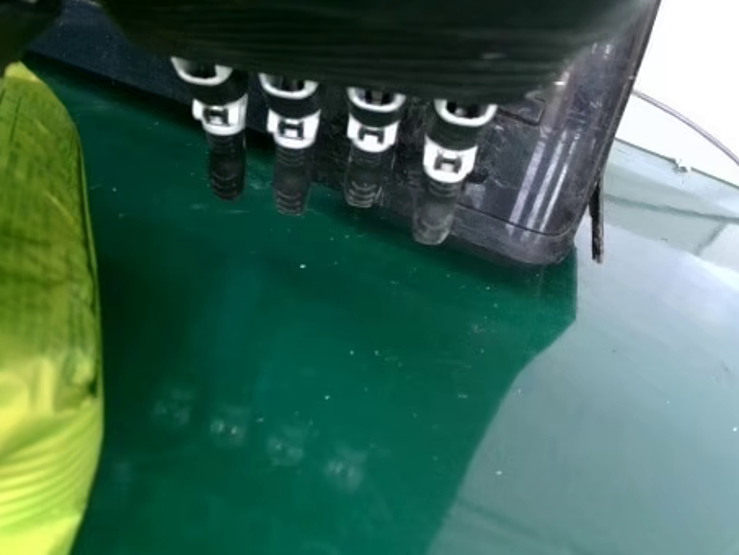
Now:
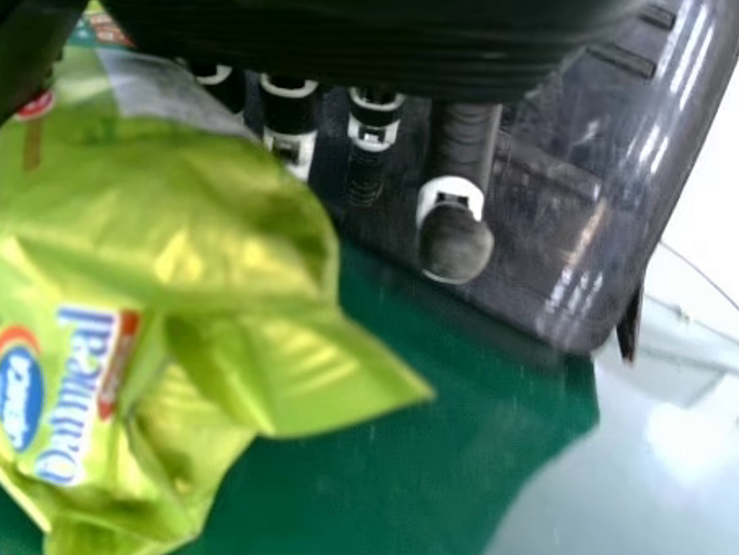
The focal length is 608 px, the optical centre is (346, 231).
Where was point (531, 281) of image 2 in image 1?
[489, 210]
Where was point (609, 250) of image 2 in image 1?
[559, 168]
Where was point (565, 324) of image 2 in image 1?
[525, 243]
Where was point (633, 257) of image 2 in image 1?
[583, 171]
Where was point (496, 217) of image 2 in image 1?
hidden
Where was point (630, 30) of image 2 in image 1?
out of view
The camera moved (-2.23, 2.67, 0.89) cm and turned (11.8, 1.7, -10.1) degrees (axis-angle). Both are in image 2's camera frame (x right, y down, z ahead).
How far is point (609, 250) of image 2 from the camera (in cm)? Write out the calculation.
In image 1: (559, 168)
Lens distortion: too large to triangulate
Depth: about 19.5 cm
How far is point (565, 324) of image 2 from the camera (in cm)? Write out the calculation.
In image 1: (525, 243)
Lens distortion: too large to triangulate
Depth: about 20.2 cm
